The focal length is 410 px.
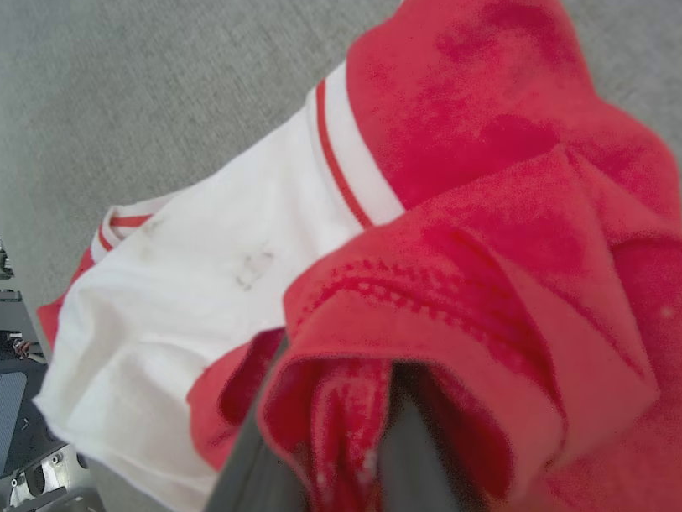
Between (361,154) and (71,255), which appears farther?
(71,255)

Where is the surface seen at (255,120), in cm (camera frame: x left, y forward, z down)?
(3.0, 14.3, -4.7)

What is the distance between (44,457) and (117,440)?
39.7cm

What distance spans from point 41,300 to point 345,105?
0.532 ft

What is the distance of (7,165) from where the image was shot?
0.185 meters

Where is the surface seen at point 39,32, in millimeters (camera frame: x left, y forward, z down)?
(136, 181, -101)

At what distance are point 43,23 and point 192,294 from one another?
6.03 inches

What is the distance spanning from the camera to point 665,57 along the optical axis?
11.4 centimetres

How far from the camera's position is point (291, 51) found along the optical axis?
0.143 metres

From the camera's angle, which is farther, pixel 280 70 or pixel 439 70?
pixel 280 70

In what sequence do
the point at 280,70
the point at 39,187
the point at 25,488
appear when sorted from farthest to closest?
the point at 25,488
the point at 39,187
the point at 280,70

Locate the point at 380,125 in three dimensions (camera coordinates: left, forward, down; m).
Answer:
(-0.011, 0.115, -0.036)

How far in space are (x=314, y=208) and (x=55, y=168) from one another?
124 millimetres

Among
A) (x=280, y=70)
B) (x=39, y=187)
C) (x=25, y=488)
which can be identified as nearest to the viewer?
(x=280, y=70)

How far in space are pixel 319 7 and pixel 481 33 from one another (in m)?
0.061

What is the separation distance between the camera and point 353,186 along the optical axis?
11.8 cm

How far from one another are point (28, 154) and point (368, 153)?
0.160m

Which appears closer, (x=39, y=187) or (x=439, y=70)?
(x=439, y=70)

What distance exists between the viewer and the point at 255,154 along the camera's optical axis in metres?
0.136

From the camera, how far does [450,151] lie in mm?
111

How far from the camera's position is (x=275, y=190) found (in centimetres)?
13.1

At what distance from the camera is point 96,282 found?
0.136 meters

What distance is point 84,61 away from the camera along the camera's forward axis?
170mm
